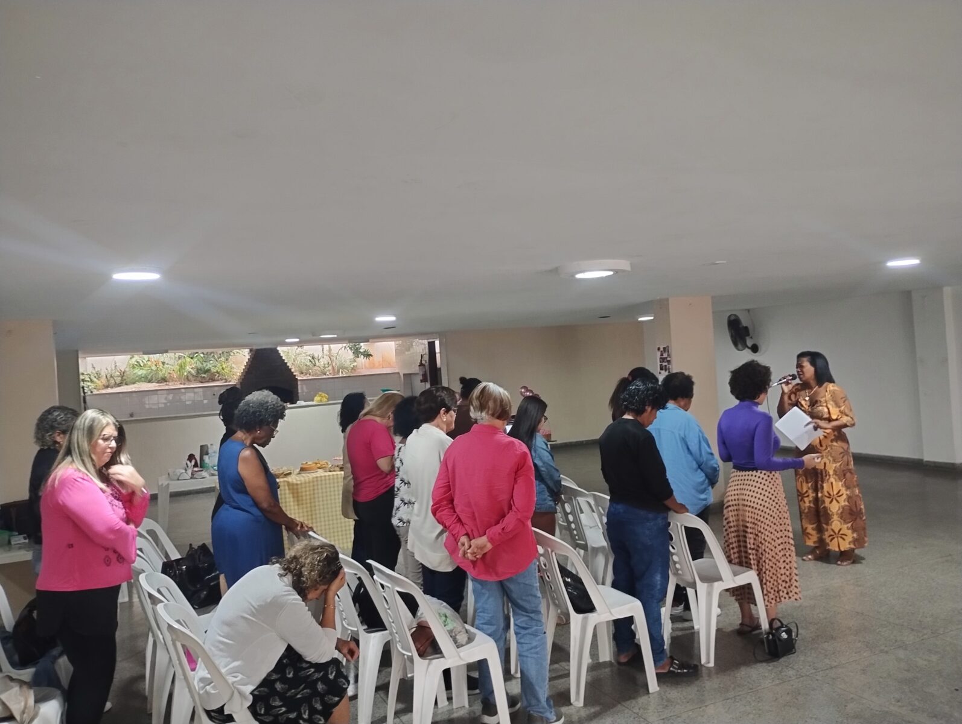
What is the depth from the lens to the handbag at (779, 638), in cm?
431.4
